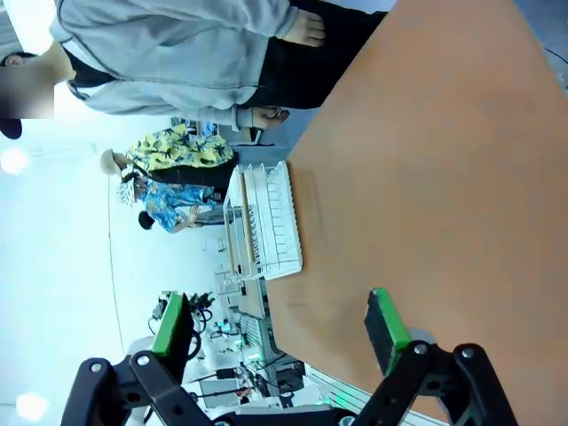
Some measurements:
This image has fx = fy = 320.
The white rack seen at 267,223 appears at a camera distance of 0.874 meters.
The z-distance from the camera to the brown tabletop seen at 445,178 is 0.364 meters.
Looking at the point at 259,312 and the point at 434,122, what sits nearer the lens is the point at 434,122.
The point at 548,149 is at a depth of 0.219 meters.
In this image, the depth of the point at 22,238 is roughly 3.101 meters.
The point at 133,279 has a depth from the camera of 3.565 meters.
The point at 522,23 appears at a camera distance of 0.213 meters.
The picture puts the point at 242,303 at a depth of 2.585 meters.
